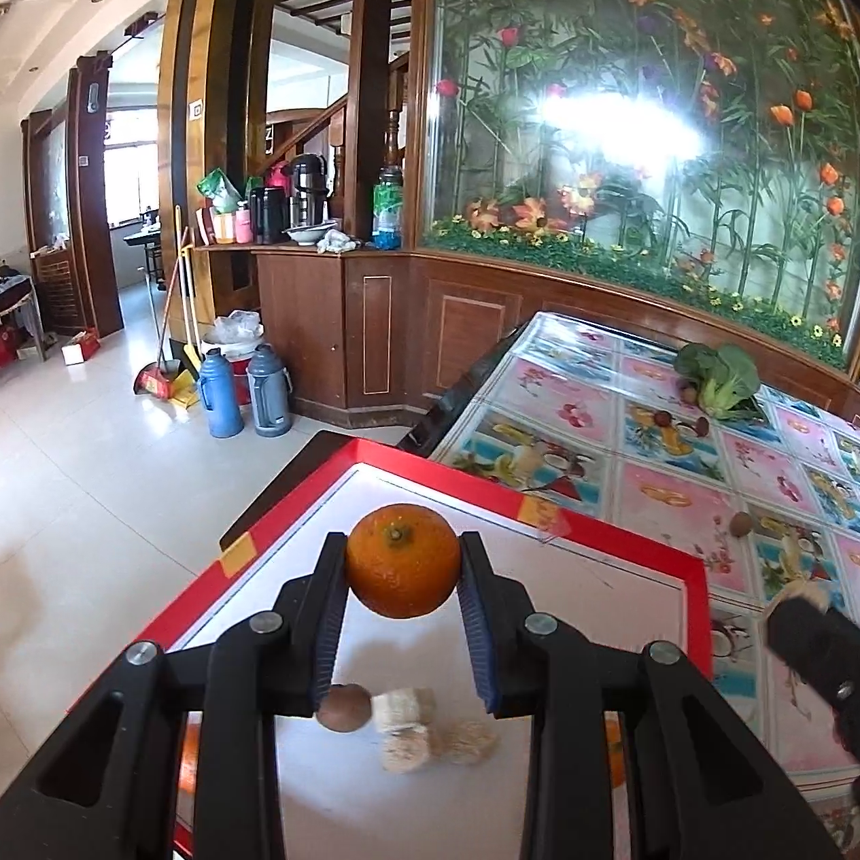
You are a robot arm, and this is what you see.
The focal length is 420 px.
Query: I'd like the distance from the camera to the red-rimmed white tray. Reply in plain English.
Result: From the viewpoint of this photo, the red-rimmed white tray is 0.227 m away.
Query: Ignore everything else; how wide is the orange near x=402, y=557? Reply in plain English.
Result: A gripper closing on the orange near x=402, y=557 needs an opening of about 0.030 m.
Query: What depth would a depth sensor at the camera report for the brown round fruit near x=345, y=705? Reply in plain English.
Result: The distance from the camera to the brown round fruit near x=345, y=705 is 0.147 m.
